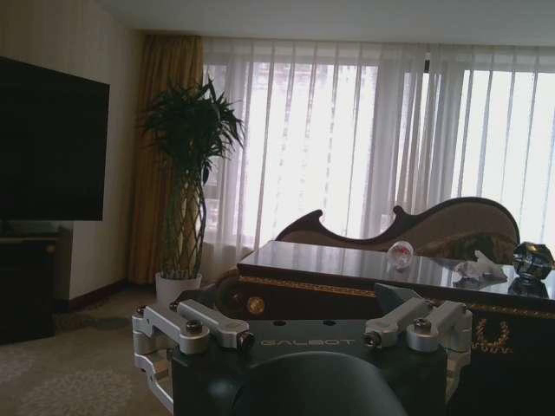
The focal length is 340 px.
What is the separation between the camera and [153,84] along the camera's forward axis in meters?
2.920

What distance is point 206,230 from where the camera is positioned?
10.167 feet

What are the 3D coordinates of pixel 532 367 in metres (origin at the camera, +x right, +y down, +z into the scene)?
(0.548, 0.342, 0.737)

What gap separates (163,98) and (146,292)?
1668 millimetres

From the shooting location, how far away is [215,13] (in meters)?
2.405

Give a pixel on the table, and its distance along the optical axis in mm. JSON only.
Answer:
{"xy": [348, 269], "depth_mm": 854}

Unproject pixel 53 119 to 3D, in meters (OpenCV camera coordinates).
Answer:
(-1.363, -0.554, 2.041)

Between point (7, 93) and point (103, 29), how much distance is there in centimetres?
88.9

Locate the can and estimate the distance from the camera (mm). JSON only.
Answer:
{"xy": [532, 257], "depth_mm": 904}

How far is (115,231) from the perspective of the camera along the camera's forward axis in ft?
9.351

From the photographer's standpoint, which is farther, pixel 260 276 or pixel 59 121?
pixel 59 121

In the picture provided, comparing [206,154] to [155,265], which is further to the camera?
[155,265]

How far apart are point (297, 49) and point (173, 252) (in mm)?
1976

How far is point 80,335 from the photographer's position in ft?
6.811

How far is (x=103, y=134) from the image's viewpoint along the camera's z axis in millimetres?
2237

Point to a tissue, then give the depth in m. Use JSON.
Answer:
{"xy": [479, 267], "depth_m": 0.920}

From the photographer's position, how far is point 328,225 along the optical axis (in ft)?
9.550

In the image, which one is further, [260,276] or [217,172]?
[217,172]

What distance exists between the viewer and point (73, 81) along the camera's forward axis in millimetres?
2092

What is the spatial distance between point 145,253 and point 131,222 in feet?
1.044
